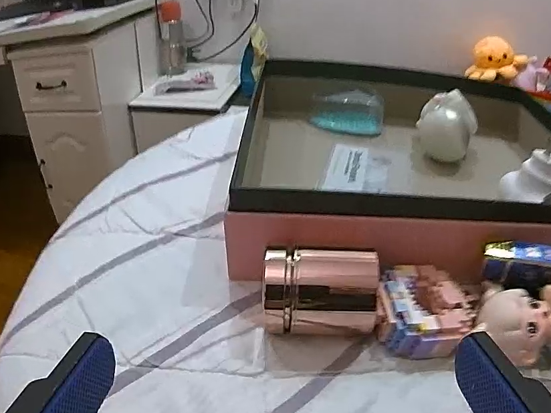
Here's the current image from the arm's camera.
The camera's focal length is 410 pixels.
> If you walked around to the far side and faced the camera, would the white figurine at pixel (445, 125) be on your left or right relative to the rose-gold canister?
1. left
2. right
1.
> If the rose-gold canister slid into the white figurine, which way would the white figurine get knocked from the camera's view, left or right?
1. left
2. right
2.
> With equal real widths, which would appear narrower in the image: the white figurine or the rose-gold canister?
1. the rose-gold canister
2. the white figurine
2.
